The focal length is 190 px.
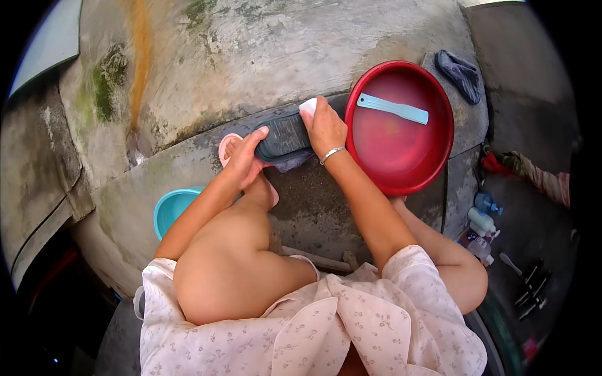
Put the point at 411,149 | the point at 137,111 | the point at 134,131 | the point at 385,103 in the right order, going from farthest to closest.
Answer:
the point at 134,131 → the point at 137,111 → the point at 411,149 → the point at 385,103

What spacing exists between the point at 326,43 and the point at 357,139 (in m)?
0.32

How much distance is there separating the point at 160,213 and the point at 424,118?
0.88 m

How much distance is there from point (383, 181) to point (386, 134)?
5.62 inches

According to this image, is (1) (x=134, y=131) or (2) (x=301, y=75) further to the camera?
(1) (x=134, y=131)

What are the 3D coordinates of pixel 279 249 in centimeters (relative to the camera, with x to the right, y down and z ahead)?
(-3.9, 19.3, 55.5)

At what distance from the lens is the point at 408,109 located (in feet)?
1.52

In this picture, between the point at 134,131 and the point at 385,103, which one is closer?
the point at 385,103

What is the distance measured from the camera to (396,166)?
520mm

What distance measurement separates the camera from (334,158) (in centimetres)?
35.7

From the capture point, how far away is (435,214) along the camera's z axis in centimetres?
67.7

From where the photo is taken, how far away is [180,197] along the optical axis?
0.57 m

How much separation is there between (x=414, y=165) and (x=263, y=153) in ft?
1.49

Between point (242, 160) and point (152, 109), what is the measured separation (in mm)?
564

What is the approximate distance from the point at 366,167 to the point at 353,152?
11.2cm

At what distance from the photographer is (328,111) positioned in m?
0.38

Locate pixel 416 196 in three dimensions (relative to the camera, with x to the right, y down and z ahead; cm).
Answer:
(47.6, 4.3, 63.5)

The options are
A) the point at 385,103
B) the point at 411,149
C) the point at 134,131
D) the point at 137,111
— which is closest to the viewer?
the point at 385,103

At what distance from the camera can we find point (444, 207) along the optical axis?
0.66 meters

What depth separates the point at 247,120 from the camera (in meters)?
0.53

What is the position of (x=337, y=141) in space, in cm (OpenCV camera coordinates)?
(9.1, -8.7, 37.5)

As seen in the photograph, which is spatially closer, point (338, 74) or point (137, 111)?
point (338, 74)

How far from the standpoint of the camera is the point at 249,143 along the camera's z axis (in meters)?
0.34
